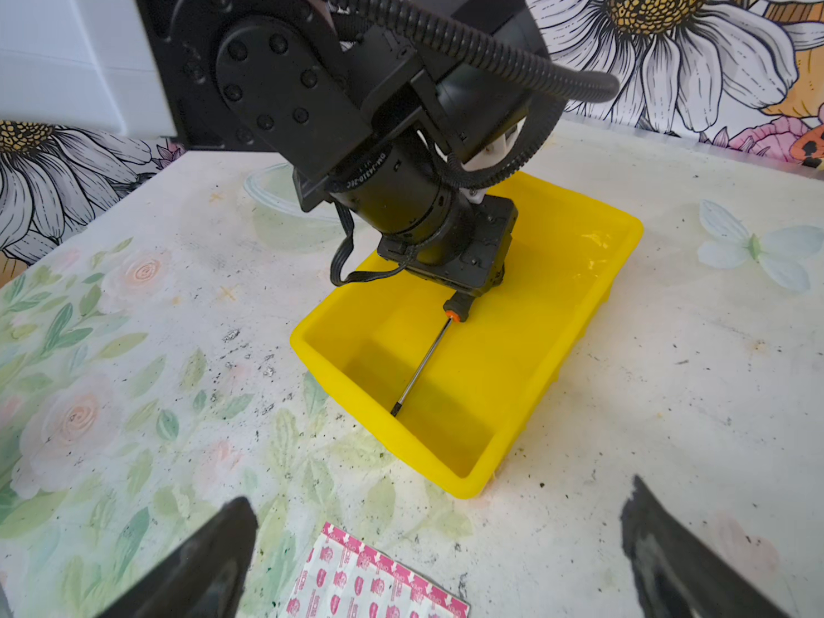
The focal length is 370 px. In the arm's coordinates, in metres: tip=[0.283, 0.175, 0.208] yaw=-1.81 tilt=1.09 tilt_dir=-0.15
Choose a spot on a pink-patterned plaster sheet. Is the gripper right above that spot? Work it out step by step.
Pink-patterned plaster sheet: pixel (373, 580)
Spot straight below the gripper: (485, 555)
Error right in the picture ≈ -0.078 m
Error up in the picture ≈ -0.012 m
Picture right, in the arm's axes = (cos(yaw), sin(yaw)) = (cos(-1.81), sin(-1.81)) = (-0.237, -0.972)
Picture up, in the arm's axes = (-sin(yaw), cos(yaw)) = (0.972, -0.237)
Move = error right * picture right + error up * picture up = -0.078 * (-0.237, -0.972) + (-0.012) * (0.972, -0.237) = (0.007, 0.079) m
Goal = tip + move = (0.283, 0.175) + (0.007, 0.079) = (0.290, 0.254) m
Length of the move = sqrt(0.007^2 + 0.079^2) = 0.079 m
Lined up (within 0.02 m)? 0.079 >= 0.02, so no
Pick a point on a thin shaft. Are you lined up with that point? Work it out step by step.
Thin shaft: pixel (423, 363)
Spot straight below the gripper: (485, 555)
Error right in the picture ≈ -0.044 m
Error up in the picture ≈ 0.137 m
Picture right, in the arm's axes = (cos(yaw), sin(yaw)) = (cos(-1.81), sin(-1.81)) = (-0.237, -0.972)
Picture up, in the arm's axes = (-sin(yaw), cos(yaw)) = (0.972, -0.237)
Move = error right * picture right + error up * picture up = -0.044 * (-0.237, -0.972) + 0.137 * (0.972, -0.237) = (0.144, 0.010) m
Goal = tip + move = (0.283, 0.175) + (0.144, 0.010) = (0.427, 0.185) m
Length of the move = sqrt(0.144^2 + 0.010^2) = 0.144 m
Lined up (within 0.02 m)? 0.144 >= 0.02, so no
